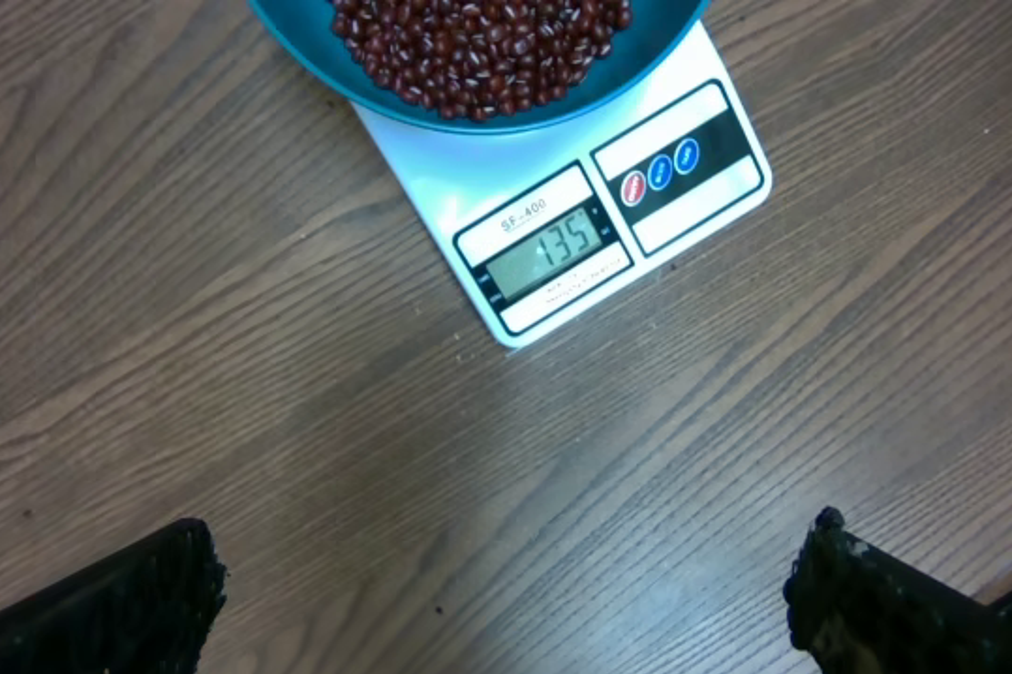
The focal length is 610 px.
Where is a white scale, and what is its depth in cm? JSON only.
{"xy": [564, 205], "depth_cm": 28.0}
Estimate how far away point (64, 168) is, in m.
0.28
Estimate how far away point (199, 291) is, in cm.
29.2
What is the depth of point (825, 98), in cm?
30.2
